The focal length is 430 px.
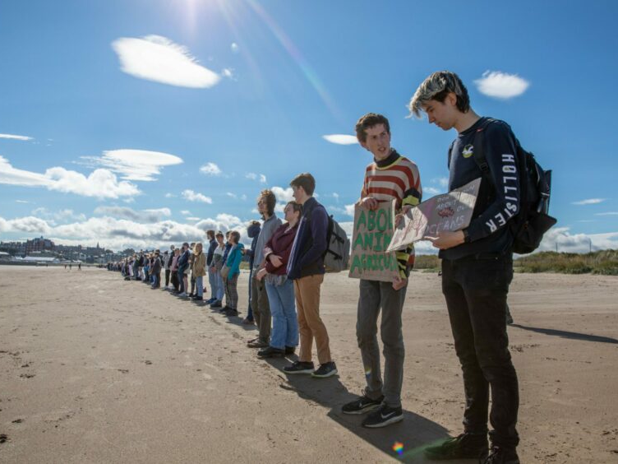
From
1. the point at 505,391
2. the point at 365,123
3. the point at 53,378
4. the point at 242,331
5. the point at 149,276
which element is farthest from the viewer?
the point at 149,276

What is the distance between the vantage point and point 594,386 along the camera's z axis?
13.9ft

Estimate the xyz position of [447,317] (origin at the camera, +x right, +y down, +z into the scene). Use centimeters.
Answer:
(310, 192, 972)

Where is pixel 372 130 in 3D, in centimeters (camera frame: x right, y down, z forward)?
(53, -85, 363)

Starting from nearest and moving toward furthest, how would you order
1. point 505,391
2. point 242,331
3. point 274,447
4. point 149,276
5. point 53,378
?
point 505,391 < point 274,447 < point 53,378 < point 242,331 < point 149,276

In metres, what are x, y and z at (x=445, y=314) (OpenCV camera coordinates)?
(3.23, 1.95, 10.23)

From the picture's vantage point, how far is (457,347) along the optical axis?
270cm

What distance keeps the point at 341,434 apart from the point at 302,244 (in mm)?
2143

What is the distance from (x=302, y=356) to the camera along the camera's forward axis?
5.07 metres

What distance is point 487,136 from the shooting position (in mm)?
2432

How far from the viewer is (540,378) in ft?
15.0

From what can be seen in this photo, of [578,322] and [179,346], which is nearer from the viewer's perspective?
[179,346]

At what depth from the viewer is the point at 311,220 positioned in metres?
4.85

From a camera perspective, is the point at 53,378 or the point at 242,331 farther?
the point at 242,331

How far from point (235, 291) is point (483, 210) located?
30.7 ft

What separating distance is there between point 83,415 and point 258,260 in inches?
154

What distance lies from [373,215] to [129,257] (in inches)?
1758

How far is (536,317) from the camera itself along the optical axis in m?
9.45

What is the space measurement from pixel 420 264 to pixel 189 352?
116 feet

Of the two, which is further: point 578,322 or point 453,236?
point 578,322

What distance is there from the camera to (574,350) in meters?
5.94

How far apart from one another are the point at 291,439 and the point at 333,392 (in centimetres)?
130

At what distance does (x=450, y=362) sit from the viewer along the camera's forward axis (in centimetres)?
548
